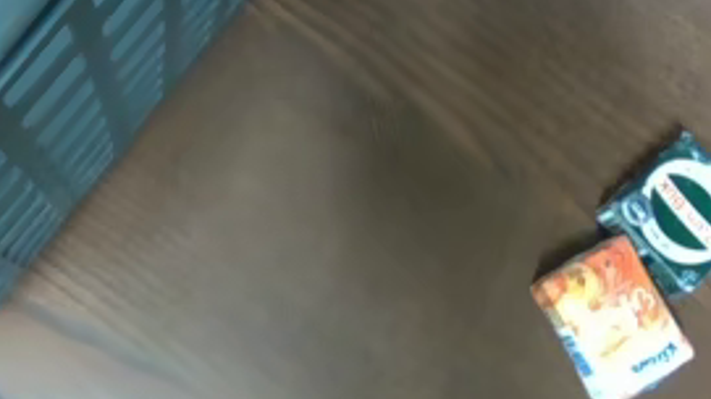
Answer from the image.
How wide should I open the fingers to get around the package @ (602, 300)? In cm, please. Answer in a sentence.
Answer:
It's about 5.5 cm across.
